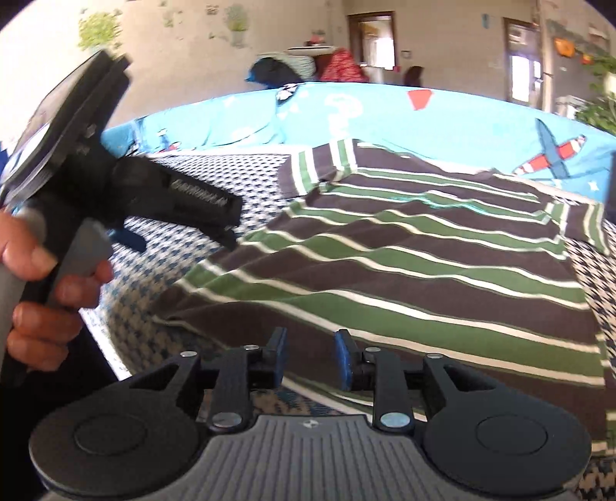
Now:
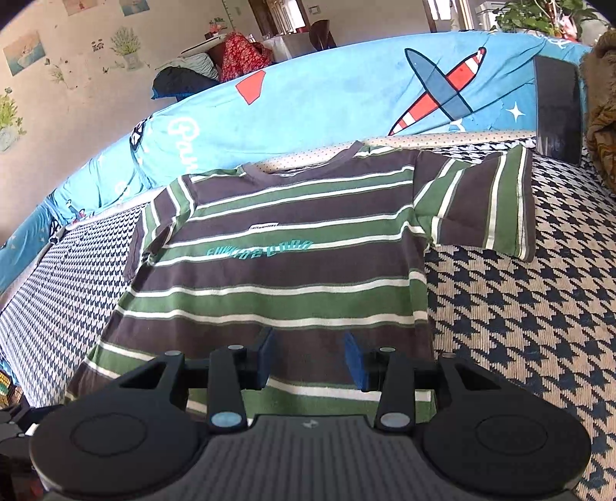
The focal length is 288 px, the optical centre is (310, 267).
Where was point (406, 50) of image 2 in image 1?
[536, 119]
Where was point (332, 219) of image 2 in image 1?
[496, 206]
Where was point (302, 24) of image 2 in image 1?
[394, 63]
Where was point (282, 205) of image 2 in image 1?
[448, 187]
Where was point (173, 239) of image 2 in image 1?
[342, 180]
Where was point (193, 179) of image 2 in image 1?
[360, 144]
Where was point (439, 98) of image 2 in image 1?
[550, 160]
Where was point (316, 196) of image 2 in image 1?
[477, 191]
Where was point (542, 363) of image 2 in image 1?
out of view
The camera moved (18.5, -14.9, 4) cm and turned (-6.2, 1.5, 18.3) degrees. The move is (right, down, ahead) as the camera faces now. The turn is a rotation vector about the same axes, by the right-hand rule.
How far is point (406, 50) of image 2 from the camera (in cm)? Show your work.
Match in image 1: (536, 119)
Lens distortion: too large to triangulate
Estimated depth ≈ 30.7 cm
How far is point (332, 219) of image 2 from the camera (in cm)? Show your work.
Match in image 1: (496, 206)
Lens distortion: too large to triangulate
Estimated depth ≈ 28.5 cm
